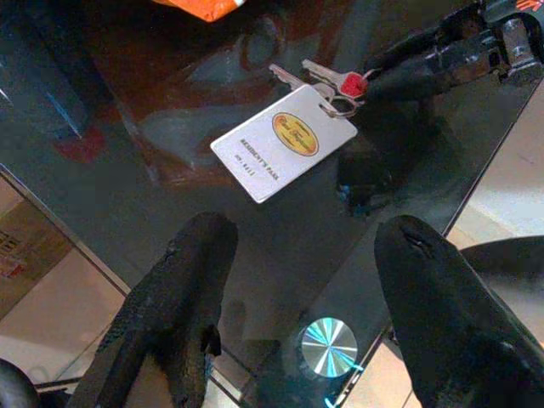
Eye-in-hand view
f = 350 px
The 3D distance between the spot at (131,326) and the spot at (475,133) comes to 25 centimeters.
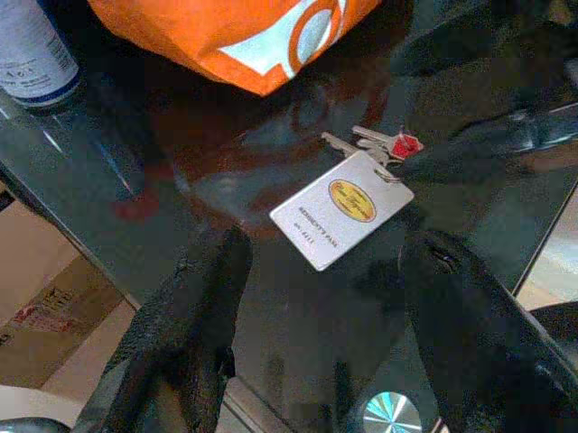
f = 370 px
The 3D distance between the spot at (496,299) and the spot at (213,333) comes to 5 centimeters.
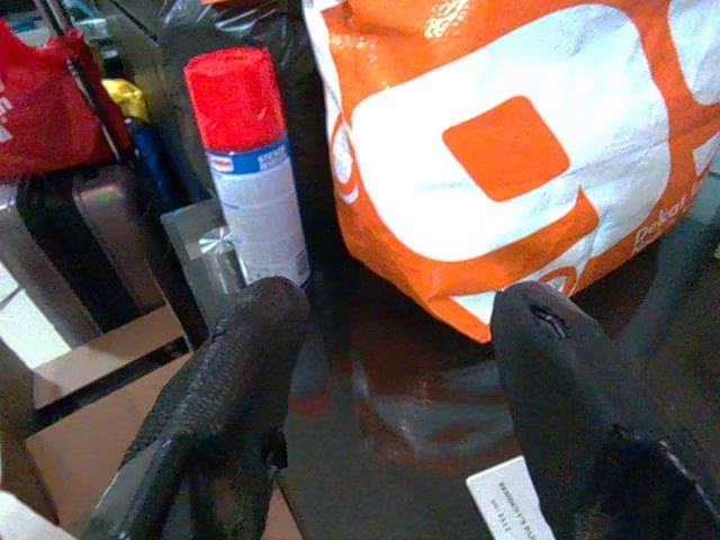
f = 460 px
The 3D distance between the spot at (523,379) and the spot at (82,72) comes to 82 centimeters.
